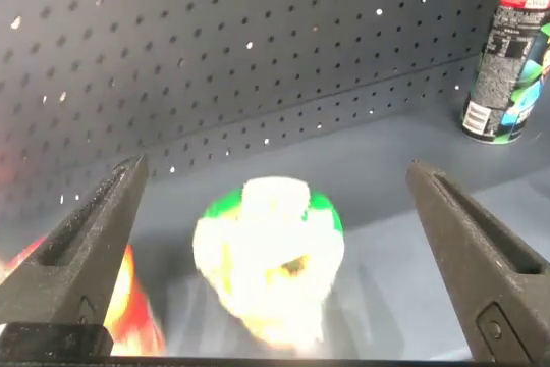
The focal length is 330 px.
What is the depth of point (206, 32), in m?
0.331
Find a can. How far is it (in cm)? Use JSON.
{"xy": [532, 21], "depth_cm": 29.2}
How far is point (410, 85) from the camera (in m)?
0.431
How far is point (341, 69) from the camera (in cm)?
39.4
